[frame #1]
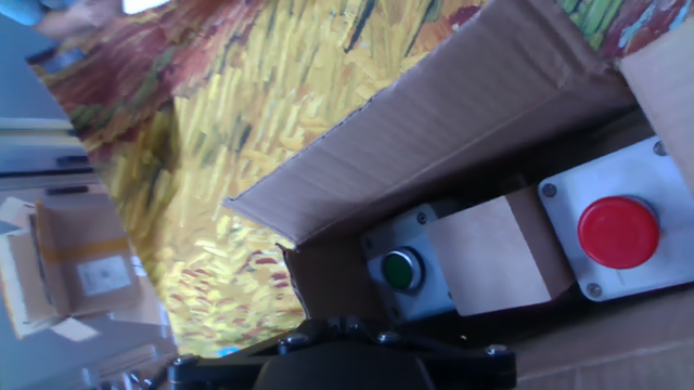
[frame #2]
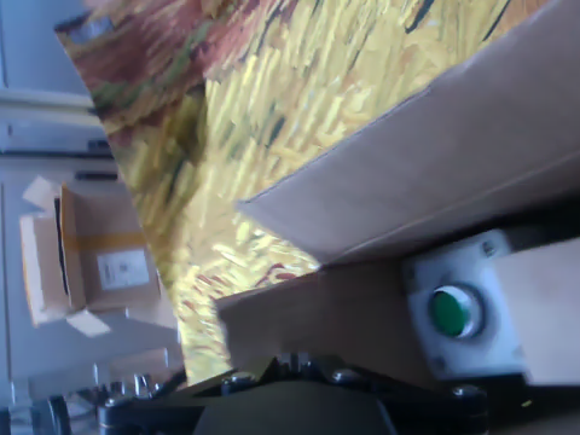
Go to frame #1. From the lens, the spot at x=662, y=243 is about 235 mm away.
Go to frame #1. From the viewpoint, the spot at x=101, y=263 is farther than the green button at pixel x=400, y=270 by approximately 1239 mm.
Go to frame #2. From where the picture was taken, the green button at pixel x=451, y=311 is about 276 mm away.
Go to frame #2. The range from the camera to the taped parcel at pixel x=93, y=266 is 1593 mm.
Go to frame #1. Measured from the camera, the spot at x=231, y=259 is 578 mm away.
